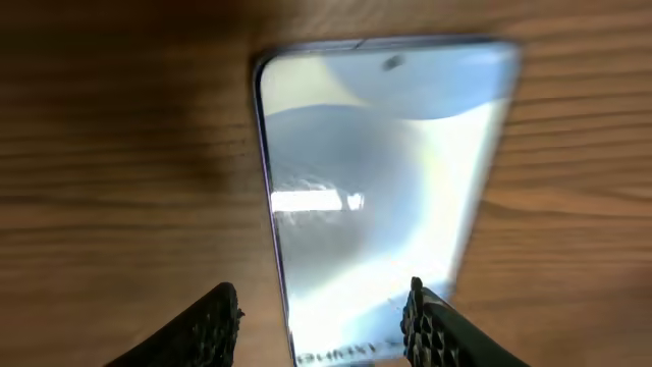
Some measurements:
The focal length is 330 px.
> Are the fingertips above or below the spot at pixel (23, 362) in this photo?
Above
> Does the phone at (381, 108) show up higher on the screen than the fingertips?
Yes
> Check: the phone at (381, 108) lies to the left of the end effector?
No
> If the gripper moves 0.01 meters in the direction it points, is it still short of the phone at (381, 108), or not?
Yes
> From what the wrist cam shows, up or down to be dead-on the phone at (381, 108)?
up
